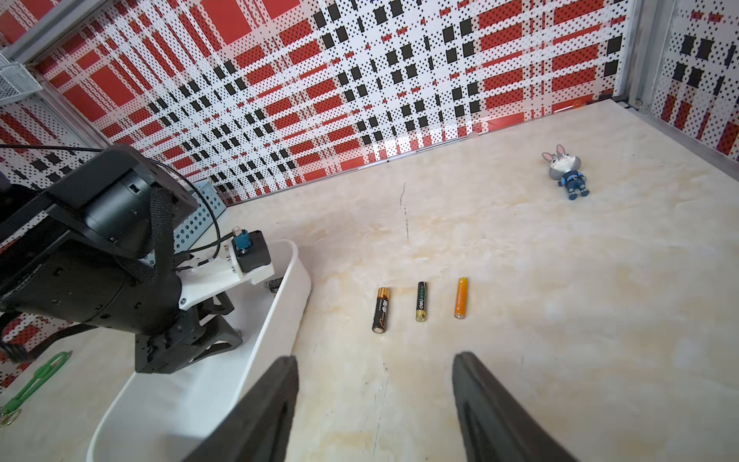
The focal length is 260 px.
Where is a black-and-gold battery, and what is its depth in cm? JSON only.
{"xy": [383, 294], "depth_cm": 30.8}
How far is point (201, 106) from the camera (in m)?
0.631
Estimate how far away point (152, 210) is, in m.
0.203
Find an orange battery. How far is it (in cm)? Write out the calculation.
Pixel: (460, 307)
Endpoints: (459, 319), (463, 277)
Size in the image = sqrt((463 - 459)^2 + (319 - 277)^2) = 42 px
True size: about 4.3 cm
Depth = focal length * true size / size in the image = 260 * 4.3 / 42 = 26.6 cm
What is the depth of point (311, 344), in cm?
30.9
